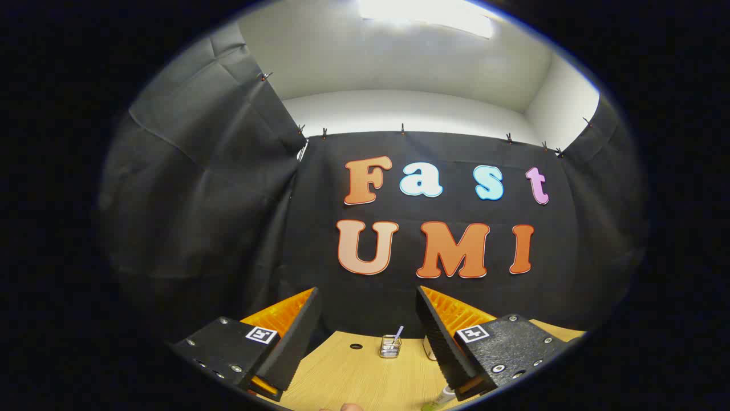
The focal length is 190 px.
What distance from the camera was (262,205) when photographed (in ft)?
2.446

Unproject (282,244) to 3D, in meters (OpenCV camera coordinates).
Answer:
(-0.452, 0.185, 0.886)

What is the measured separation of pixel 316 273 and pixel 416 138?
1059mm

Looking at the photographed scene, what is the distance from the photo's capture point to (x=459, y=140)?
1034 millimetres

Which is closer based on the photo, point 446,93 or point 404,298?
point 404,298

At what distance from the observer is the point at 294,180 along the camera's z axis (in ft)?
3.427

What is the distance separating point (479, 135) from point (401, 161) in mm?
717

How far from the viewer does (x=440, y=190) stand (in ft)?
2.978

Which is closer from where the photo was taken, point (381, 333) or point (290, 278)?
point (381, 333)

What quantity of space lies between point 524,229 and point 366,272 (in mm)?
891

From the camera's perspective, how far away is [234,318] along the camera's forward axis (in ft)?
1.636

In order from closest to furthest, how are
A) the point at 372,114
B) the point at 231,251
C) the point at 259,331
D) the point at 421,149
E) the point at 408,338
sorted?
the point at 259,331 → the point at 231,251 → the point at 408,338 → the point at 421,149 → the point at 372,114

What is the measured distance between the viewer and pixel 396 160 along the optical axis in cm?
102.2

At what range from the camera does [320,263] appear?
0.843 m

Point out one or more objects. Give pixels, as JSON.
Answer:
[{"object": "bottle", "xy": [442, 394]}, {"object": "glass cup", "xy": [390, 346]}, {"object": "wooden table", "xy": [354, 377]}]

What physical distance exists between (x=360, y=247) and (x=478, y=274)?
0.583 metres

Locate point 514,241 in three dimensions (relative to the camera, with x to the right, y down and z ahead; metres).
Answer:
(0.756, 0.172, 0.748)

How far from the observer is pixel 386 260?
2.656 feet
